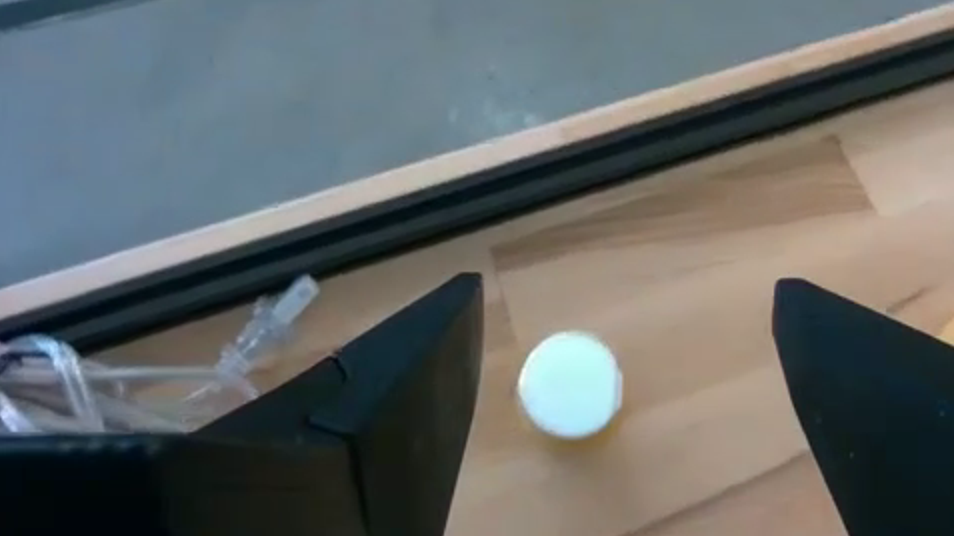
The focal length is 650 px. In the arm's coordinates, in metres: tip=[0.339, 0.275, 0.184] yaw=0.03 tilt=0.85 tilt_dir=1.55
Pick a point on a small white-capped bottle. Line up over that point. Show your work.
Small white-capped bottle: at (571, 385)
Where the gripper would land: (598, 387)
Offset right in the picture: about -0.007 m
Offset up in the picture: about 0.001 m
Picture right, in the arm's axes = (cos(yaw), sin(yaw)) = (cos(0.03), sin(0.03)) = (1.000, 0.030)
Picture up, in the arm's axes = (-sin(yaw), cos(yaw)) = (-0.030, 1.000)
Move = offset right * picture right + offset up * picture up = -0.007 * (1.000, 0.030) + 0.001 * (-0.030, 1.000) = (-0.007, 0.001) m
Target = tip + move = (0.339, 0.275) + (-0.007, 0.001) = (0.332, 0.276) m
Distance to move = sqrt((-0.007)^2 + 0.001^2) = 0.007 m
Lined up already (within 0.02 m)? 0.007 < 0.02, so yes
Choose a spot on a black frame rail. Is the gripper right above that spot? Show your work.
Black frame rail: at (587, 165)
Where the gripper would land: (598, 387)
Offset right in the picture: about 0.003 m
Offset up in the picture: about 0.111 m
Picture right, in the arm's axes = (cos(yaw), sin(yaw)) = (cos(0.03), sin(0.03)) = (1.000, 0.030)
Picture up, in the arm's axes = (-sin(yaw), cos(yaw)) = (-0.030, 1.000)
Move = offset right * picture right + offset up * picture up = 0.003 * (1.000, 0.030) + 0.111 * (-0.030, 1.000) = (0.000, 0.111) m
Target = tip + move = (0.339, 0.275) + (0.000, 0.111) = (0.339, 0.386) m
Distance to move = sqrt(0.000^2 + 0.111^2) = 0.111 m
Lined up (within 0.02 m)? 0.111 >= 0.02, so no
